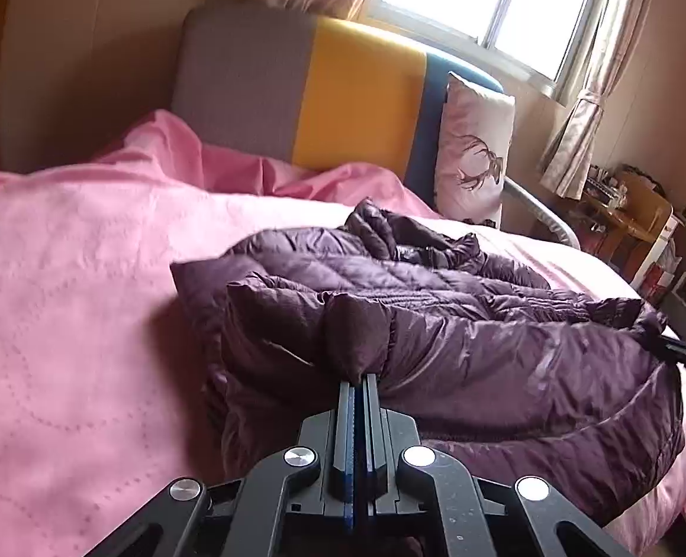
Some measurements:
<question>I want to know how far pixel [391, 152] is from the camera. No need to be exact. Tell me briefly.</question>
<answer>Maybe 112 centimeters.</answer>
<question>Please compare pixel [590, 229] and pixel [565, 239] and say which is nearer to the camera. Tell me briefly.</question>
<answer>Pixel [565, 239] is nearer the lens.</answer>
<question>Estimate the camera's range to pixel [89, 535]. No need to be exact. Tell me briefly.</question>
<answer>I'd say 12 centimeters.</answer>
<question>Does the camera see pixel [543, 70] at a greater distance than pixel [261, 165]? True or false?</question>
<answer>true</answer>
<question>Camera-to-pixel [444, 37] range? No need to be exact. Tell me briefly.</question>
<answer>Its depth is about 125 centimeters.</answer>
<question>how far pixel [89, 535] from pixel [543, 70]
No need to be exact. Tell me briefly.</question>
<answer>215 centimeters</answer>
